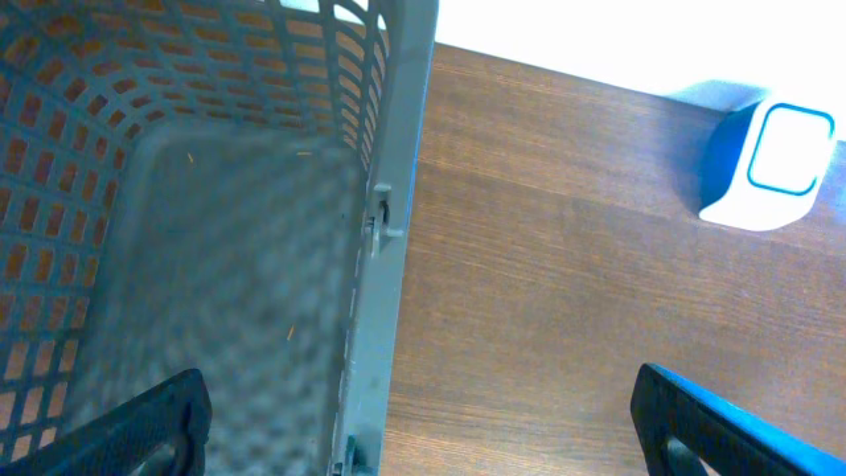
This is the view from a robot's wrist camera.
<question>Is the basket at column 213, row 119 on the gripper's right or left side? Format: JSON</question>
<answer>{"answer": "left"}</answer>
